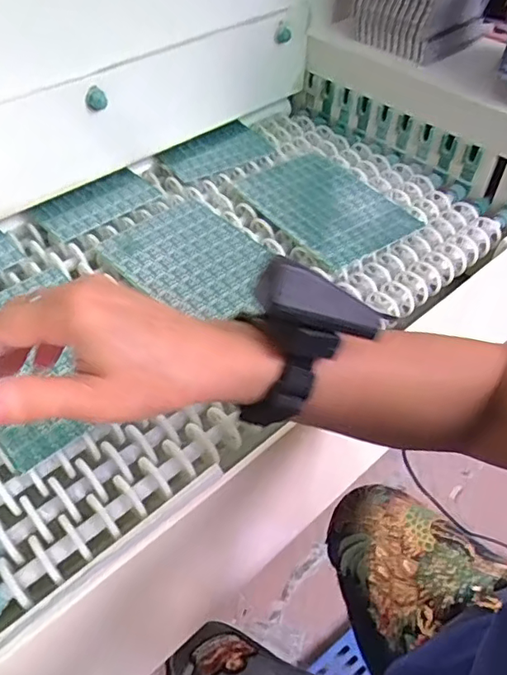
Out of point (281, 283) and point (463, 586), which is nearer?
point (281, 283)

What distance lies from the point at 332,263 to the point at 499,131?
0.281 meters

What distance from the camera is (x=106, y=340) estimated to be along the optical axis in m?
0.241

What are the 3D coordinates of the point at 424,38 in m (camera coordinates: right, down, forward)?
(0.220, -0.387, 0.690)

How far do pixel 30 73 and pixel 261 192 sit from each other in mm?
617

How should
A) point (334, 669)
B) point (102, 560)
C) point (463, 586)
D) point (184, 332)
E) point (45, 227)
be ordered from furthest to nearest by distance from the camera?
point (334, 669) → point (45, 227) → point (463, 586) → point (102, 560) → point (184, 332)

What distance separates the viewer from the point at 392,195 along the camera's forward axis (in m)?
0.666

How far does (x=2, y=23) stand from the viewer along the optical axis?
38.24 inches

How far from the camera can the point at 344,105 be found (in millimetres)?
792

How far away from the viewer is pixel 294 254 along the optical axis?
60.9cm

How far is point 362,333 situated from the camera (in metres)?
0.287

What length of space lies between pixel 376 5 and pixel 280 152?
22.4 centimetres

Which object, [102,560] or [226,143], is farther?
[226,143]

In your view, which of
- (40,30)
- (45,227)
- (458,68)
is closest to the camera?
(45,227)

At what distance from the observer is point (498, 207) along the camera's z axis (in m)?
0.675

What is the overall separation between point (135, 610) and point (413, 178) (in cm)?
63.6

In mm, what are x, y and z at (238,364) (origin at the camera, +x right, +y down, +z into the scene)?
(-8, 13, 268)

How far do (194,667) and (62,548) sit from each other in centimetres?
34.4

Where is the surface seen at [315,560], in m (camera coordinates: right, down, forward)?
(0.147, 0.533, 1.276)

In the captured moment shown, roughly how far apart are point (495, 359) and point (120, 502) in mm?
292

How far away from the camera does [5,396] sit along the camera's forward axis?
23.3 centimetres

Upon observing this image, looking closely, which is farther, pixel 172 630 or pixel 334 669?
pixel 334 669

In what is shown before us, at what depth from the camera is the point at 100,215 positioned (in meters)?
0.635
